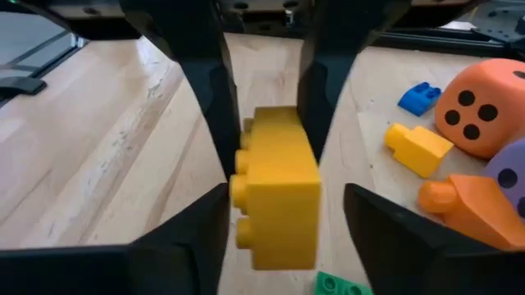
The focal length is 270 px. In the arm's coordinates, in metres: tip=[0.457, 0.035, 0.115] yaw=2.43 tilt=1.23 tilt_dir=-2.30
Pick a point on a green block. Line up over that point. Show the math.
Green block: pixel (325, 279)
Spot straight below the gripper: (289, 194)
Gap right in the image ~ 0.033 m
Gap up in the image ~ 0.005 m, ignoring height (the point only appears below the landing spot because of the viewpoint)
Image right, in the arm's axes = (cos(yaw), sin(yaw)) = (cos(2.43), sin(2.43)) = (-0.757, 0.653)
Image up, in the arm's axes = (-sin(yaw), cos(yaw)) = (-0.653, -0.757)
Move = gap right * image right + gap up * image up = 0.033 * (-0.757, 0.653) + 0.005 * (-0.653, -0.757) = (-0.028, 0.018) m
Goal = tip + move = (0.457, 0.035) + (-0.028, 0.018) = (0.429, 0.053) m
Length of the move = sqrt((-0.028)**2 + 0.018**2) = 0.033 m
Lined up before moving (within 0.02 m)? 0.033 >= 0.02, so no
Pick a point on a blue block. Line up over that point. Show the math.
Blue block: pixel (418, 101)
Spot straight below the gripper: (289, 194)
Gap right in the image ~ 0.187 m
Gap up in the image ~ 0.219 m
Image right, in the arm's axes = (cos(yaw), sin(yaw)) = (cos(2.43), sin(2.43)) = (-0.757, 0.653)
Image up, in the arm's axes = (-sin(yaw), cos(yaw)) = (-0.653, -0.757)
Move = gap right * image right + gap up * image up = 0.187 * (-0.757, 0.653) + 0.219 * (-0.653, -0.757) = (-0.285, -0.044) m
Goal = tip + move = (0.457, 0.035) + (-0.285, -0.044) = (0.172, -0.009) m
Length of the move = sqrt((-0.285)**2 + (-0.044)**2) = 0.288 m
Lined up before moving (within 0.02 m)? 0.288 >= 0.02, so no
